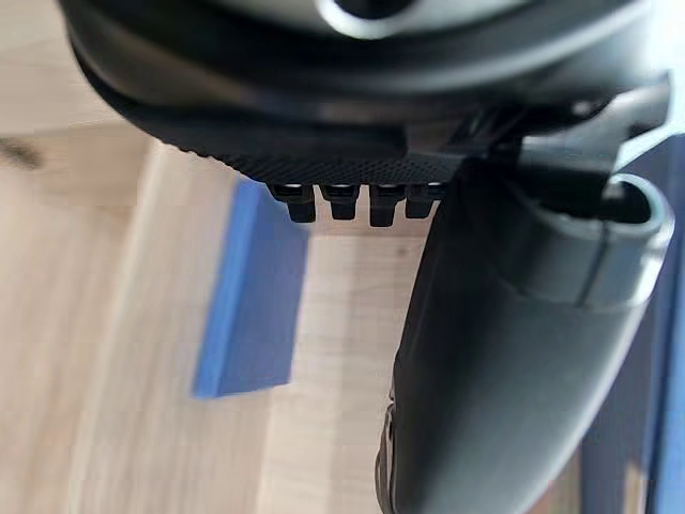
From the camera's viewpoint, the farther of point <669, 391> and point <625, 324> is point <669, 391>.
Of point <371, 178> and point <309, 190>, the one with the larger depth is point <309, 190>.
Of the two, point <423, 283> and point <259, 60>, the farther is point <423, 283>.
